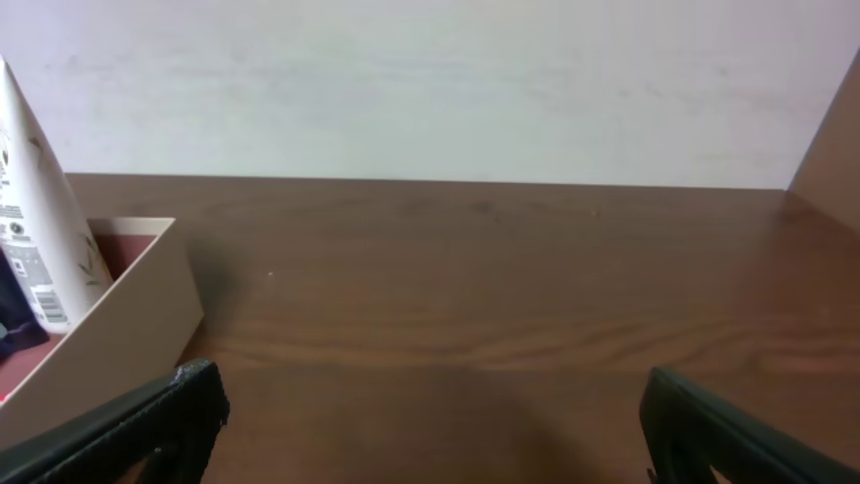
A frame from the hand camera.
> Determine the axial distance between the fingertips and the bottle at (51, 254). [centimeters] Roughly is fine. Just the number.
17
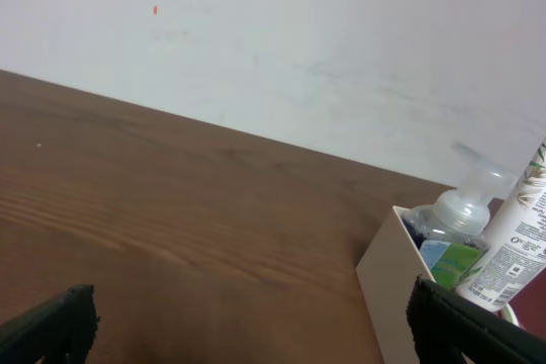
> Determine the axial distance between the fingertips and the bottle at (525, 234). [centimeters] Roughly is fine. Just the number.
17
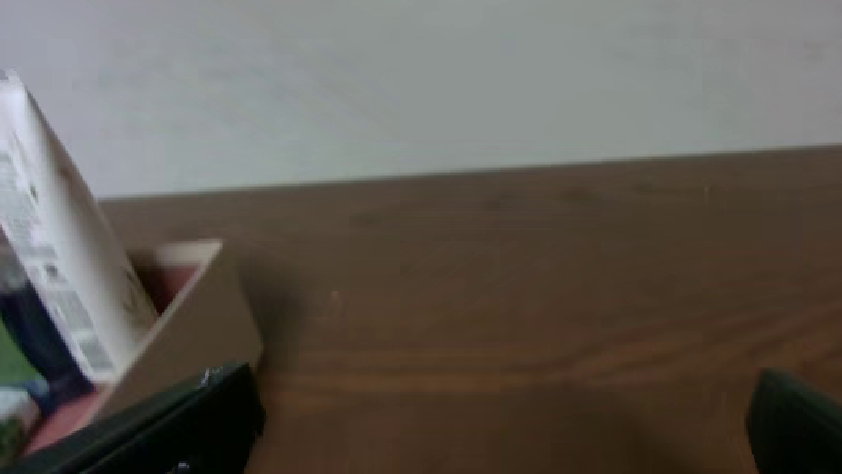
> Determine the axial distance between the fingertips and the tube at (71, 255). [centimeters] Roughly is fine. Just the number.
17
